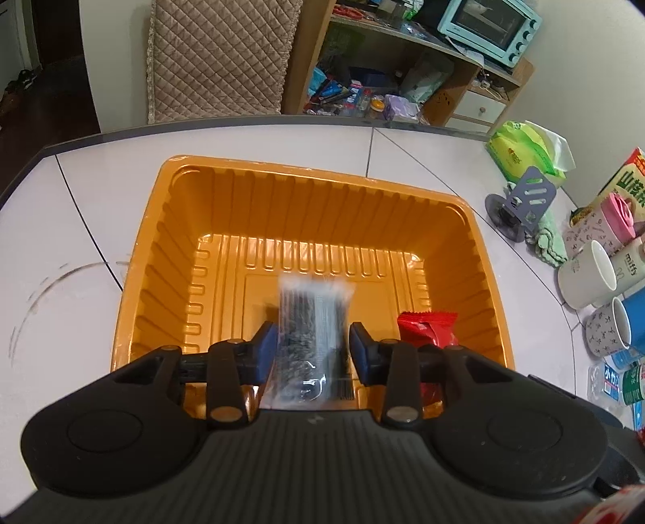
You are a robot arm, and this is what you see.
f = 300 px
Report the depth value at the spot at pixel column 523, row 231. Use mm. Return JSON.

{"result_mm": 386}

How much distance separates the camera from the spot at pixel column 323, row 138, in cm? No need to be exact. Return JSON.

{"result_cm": 36}

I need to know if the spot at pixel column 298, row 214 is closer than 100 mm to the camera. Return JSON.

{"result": false}

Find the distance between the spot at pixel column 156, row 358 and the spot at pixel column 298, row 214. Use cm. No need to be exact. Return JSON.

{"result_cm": 18}

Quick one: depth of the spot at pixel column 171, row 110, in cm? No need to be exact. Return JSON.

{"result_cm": 79}

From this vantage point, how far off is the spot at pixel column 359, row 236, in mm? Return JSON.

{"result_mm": 276}

